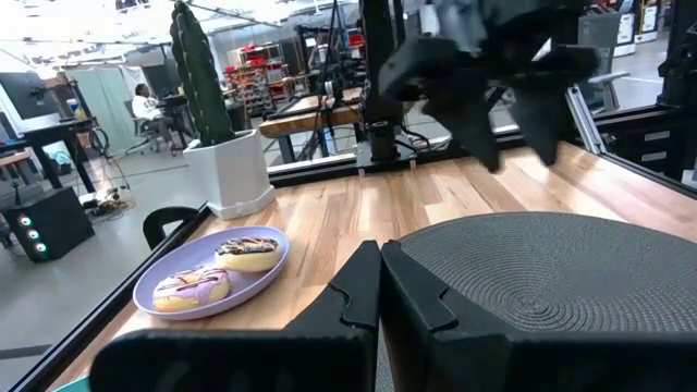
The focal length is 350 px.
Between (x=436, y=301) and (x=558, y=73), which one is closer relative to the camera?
(x=436, y=301)

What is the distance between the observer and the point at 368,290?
0.073 meters

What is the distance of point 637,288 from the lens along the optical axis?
0.307m

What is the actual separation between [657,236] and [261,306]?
0.432 metres

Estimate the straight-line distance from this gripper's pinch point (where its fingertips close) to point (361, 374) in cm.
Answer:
7.4

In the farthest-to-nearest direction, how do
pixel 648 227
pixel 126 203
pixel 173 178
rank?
pixel 173 178 → pixel 126 203 → pixel 648 227

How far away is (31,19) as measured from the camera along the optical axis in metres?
3.468

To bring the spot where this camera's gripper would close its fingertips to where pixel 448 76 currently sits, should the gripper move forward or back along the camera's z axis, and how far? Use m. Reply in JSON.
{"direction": "forward", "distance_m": 0.164}

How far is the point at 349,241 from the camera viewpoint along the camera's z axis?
0.505 m

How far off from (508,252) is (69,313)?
239.1 centimetres

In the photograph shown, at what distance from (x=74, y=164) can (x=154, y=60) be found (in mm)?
1461

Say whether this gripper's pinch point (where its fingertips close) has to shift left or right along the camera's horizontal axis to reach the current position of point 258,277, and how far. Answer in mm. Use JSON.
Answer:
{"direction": "left", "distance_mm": 127}

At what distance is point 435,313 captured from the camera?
63 millimetres

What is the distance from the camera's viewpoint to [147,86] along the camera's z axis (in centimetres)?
401.5

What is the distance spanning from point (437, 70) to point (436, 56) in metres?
0.010

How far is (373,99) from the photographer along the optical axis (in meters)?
0.675

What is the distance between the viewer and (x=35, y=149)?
3029 mm

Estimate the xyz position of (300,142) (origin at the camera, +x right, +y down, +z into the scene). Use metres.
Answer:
(-0.264, -0.295, 1.830)

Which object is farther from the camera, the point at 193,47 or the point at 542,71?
the point at 193,47

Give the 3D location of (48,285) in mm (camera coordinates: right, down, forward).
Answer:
(-1993, 572, 2297)

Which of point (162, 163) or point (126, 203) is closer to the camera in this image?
point (126, 203)

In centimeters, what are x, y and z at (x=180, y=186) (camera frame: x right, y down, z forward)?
(-169.2, -12.2, 347.9)

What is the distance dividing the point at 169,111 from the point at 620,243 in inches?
179.72

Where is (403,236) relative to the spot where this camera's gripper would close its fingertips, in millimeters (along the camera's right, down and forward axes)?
(61, 32, 370)

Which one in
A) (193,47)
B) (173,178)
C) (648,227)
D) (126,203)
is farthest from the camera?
(173,178)

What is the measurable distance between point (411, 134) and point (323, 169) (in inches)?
8.25

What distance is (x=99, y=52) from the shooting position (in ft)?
12.363
